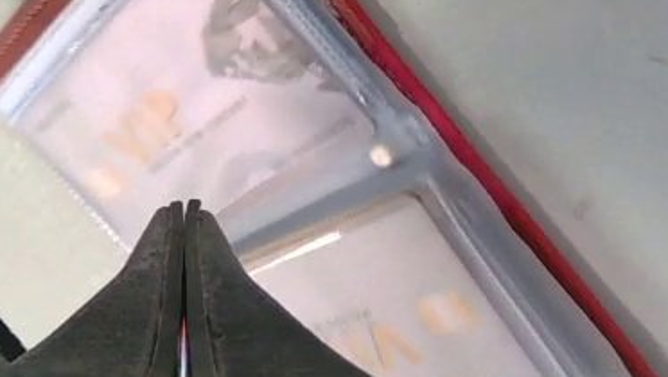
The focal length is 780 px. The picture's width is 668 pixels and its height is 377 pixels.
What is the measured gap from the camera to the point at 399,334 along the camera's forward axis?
0.585ft

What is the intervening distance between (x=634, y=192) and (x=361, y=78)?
0.178ft

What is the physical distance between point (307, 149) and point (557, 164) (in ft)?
0.159

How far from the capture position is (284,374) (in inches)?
2.95

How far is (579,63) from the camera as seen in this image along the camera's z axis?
0.145m

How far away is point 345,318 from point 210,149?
4.9 cm

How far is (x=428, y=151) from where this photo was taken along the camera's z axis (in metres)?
0.158

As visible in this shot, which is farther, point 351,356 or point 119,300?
point 351,356

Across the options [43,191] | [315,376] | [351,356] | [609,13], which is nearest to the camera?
[315,376]

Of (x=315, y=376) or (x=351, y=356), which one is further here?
(x=351, y=356)

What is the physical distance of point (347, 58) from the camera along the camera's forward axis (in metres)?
0.153

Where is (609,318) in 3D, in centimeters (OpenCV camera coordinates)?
(5.5, 2.6, 17.3)

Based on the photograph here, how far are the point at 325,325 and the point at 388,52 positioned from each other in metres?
0.068

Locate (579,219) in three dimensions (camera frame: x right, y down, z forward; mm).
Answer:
(47, 6, 163)

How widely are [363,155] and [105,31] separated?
0.209 ft

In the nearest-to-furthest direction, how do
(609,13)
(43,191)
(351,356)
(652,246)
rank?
(609,13)
(652,246)
(351,356)
(43,191)

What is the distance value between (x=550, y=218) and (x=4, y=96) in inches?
5.27

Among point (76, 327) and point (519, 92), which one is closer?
point (76, 327)

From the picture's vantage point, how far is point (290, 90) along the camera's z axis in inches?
6.24

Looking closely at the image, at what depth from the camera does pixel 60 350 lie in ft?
0.255

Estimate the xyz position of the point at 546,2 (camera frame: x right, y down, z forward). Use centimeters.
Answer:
(3.6, -3.3, 14.1)

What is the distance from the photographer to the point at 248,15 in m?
0.152

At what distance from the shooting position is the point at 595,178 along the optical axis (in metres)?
0.157
